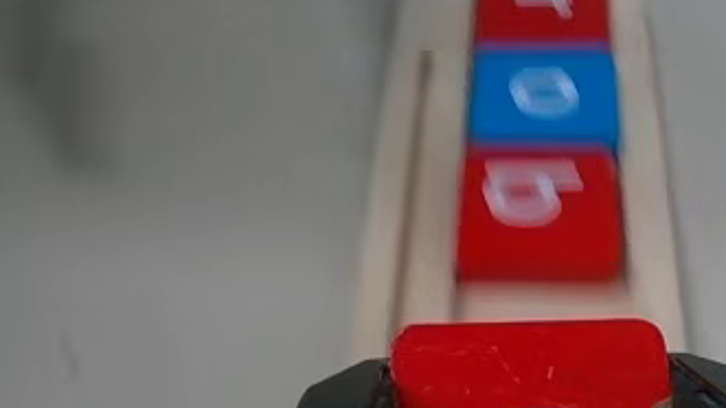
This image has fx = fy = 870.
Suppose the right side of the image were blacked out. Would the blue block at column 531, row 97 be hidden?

yes

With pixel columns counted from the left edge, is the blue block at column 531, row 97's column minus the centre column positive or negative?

positive

